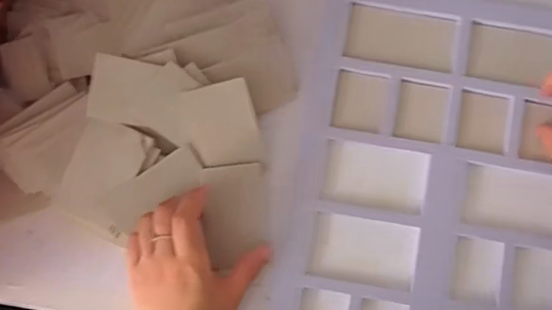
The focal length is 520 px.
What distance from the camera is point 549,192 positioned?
45.4 centimetres

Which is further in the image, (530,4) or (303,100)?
(530,4)

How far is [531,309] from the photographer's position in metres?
0.440

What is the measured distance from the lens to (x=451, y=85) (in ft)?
1.539

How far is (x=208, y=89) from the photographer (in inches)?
17.11

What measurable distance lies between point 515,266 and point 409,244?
0.092m

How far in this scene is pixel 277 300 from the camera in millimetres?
445

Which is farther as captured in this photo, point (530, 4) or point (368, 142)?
point (530, 4)

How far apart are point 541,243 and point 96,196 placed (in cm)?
38.2

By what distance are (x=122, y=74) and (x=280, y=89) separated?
135 millimetres

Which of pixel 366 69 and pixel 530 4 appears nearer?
pixel 366 69

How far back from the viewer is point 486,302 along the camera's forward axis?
0.442 meters

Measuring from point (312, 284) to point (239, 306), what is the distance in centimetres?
6.5

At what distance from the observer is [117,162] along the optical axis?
1.436ft

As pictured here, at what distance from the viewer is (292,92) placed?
1.539ft

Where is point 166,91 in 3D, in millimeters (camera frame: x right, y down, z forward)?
(-91, -52, 431)

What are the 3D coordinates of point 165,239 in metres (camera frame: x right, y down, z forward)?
(-0.088, 0.067, 0.414)

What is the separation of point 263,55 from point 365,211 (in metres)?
0.162

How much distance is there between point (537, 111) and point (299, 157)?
0.212 metres

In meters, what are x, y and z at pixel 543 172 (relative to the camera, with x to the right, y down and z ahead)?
(0.233, 0.015, 0.456)

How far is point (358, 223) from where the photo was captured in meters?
0.455
